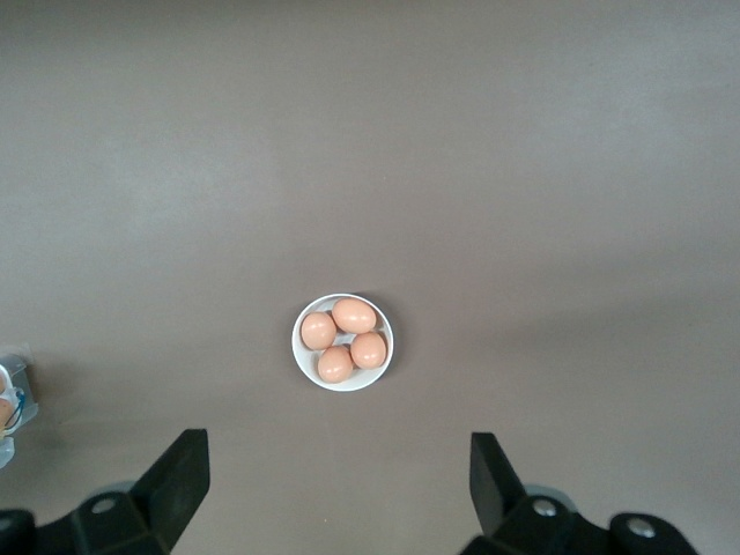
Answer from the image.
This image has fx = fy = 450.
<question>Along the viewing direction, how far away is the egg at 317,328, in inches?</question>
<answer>20.6in</answer>
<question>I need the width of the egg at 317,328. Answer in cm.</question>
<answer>4.1cm</answer>
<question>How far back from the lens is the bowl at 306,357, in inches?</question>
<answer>21.5in</answer>
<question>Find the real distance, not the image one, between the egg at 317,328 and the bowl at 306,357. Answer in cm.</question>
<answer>4.7cm</answer>
